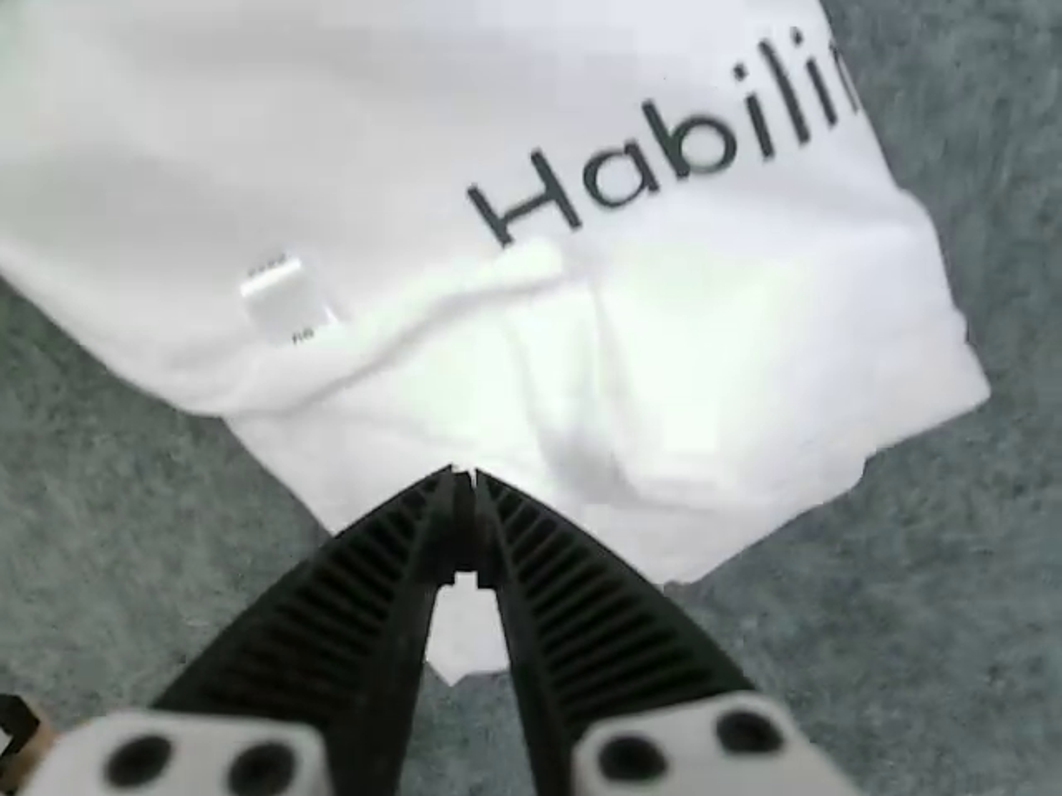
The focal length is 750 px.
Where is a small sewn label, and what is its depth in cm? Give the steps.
Location: (286, 302)
Endpoints: (263, 265), (309, 340)
Size in the image = sqrt((309 - 263)**2 + (340 - 265)**2) = 88 px
Real size ~ 2.0 cm
Depth = focal length * real size / size in the image = 750 * 2.0 / 88 = 17.0 cm
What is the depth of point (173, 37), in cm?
15.4
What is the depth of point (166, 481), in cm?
20.2
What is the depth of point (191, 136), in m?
0.162
